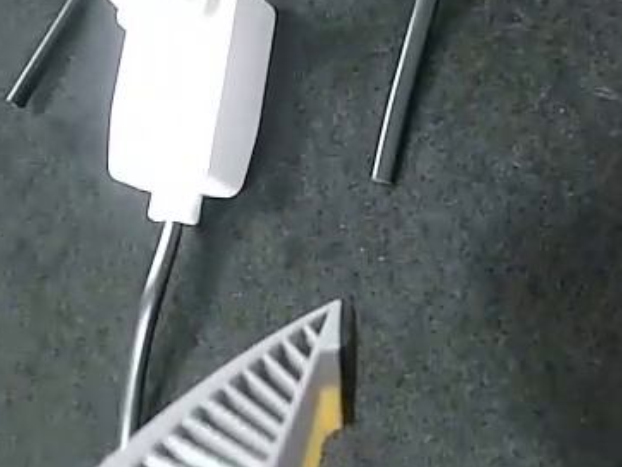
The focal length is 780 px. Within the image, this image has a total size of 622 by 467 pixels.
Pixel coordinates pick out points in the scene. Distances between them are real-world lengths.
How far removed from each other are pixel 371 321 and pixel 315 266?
0.02 meters

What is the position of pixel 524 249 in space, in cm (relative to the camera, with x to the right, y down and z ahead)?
(4.5, 0.3, 16.0)

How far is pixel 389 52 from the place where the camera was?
178 millimetres

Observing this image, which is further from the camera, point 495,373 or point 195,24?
point 195,24

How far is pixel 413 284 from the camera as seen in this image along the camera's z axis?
172 mm

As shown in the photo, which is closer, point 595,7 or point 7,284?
point 595,7

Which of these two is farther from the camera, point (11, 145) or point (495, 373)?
point (11, 145)

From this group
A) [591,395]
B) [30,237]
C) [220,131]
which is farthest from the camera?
[30,237]

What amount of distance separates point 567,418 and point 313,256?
0.219ft

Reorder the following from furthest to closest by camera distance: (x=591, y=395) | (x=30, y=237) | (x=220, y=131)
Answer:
(x=30, y=237), (x=220, y=131), (x=591, y=395)

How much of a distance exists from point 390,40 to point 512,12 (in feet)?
0.09

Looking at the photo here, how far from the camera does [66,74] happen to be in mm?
232

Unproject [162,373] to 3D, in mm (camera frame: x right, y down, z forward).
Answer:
(-37, 35, 204)

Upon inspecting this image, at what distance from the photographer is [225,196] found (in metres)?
0.20

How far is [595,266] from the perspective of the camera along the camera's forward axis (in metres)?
0.15

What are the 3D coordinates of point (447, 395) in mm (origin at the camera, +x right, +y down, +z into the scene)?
(29, 35, 167)

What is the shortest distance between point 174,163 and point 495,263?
0.08 metres

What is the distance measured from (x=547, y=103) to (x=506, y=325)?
4.7 cm

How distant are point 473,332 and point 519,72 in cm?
5.6

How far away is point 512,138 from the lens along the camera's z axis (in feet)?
0.53

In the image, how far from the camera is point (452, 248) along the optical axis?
168 millimetres

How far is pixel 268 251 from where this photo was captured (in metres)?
0.19

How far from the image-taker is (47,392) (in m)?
0.23
